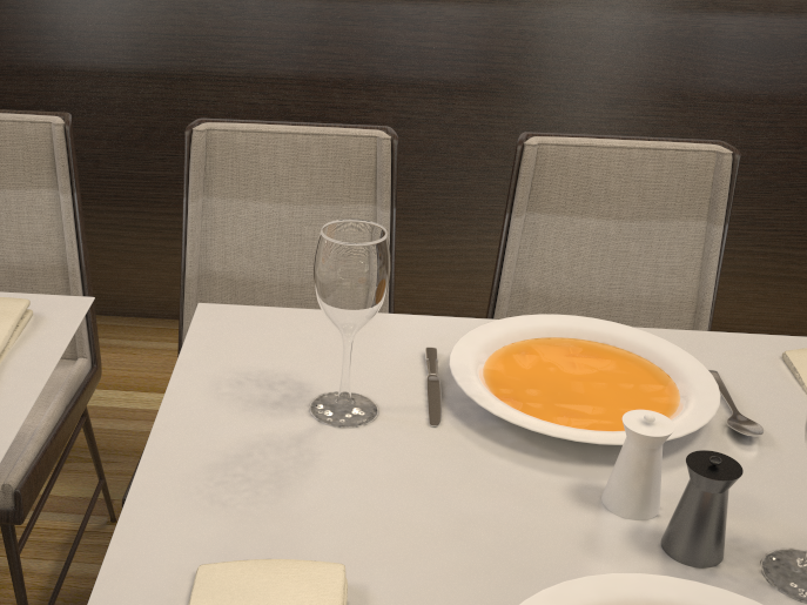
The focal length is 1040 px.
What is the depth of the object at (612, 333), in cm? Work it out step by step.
Edge pixels: (450, 357), (719, 402)
Physical span: about 33.7 cm
Apparent span = sqrt((719 - 450)^2 + (402 - 357)^2) = 273 px
Depth = focal length * physical span / apparent span = 1040 * 33.7 / 273 = 128.4 cm
